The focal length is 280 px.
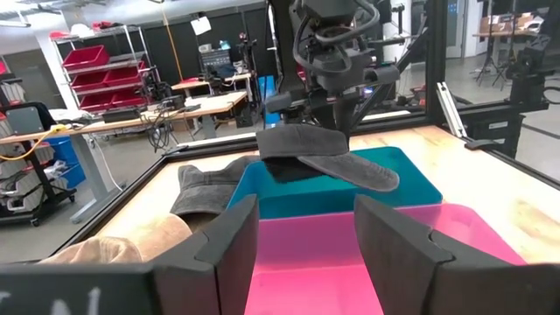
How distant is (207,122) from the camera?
2.495 meters

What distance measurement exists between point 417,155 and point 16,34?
5614mm

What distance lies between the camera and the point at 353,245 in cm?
32.7

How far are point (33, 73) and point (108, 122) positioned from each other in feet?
10.373

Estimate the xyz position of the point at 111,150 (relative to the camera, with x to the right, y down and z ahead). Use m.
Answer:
(-2.442, -0.150, 4.021)

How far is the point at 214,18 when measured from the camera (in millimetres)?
3740

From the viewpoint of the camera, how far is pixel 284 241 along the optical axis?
335 millimetres

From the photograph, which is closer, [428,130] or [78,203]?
[428,130]

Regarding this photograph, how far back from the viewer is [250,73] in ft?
11.264

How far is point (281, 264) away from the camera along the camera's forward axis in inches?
13.60

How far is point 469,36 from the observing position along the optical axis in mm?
3962

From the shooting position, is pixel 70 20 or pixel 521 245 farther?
pixel 70 20

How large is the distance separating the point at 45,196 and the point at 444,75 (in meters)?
3.532

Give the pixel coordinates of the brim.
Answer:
[363,173]

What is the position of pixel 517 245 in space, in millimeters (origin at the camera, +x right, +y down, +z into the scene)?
(274, 99, 327)

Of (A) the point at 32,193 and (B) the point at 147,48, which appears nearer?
(A) the point at 32,193

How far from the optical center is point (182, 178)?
0.532 m

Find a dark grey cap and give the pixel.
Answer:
(319, 150)

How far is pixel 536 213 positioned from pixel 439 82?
447 mm
